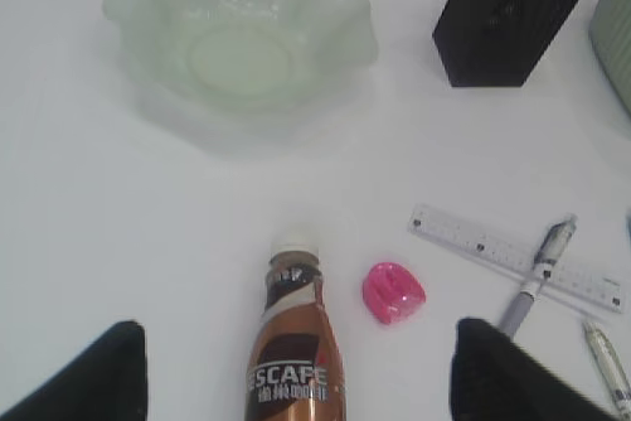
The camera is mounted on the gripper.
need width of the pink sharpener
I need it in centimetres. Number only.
3.9
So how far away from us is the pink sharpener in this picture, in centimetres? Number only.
42.3
